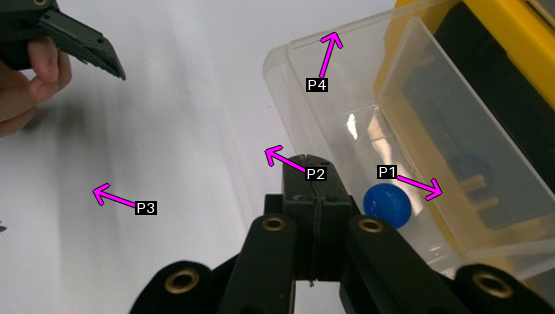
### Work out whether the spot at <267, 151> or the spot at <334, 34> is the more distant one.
Of the spot at <267, 151> and the spot at <334, 34>, the camera is farther from the spot at <267, 151>.

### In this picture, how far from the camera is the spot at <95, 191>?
The depth of the spot at <95, 191> is 8.4 in.

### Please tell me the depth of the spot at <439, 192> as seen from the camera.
The camera sees the spot at <439, 192> at a depth of 7.6 in.

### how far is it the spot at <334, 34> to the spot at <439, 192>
The distance separating the spot at <334, 34> and the spot at <439, 192> is roughly 5.0 in.

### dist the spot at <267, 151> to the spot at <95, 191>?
The distance from the spot at <267, 151> to the spot at <95, 191> is 5.3 in.

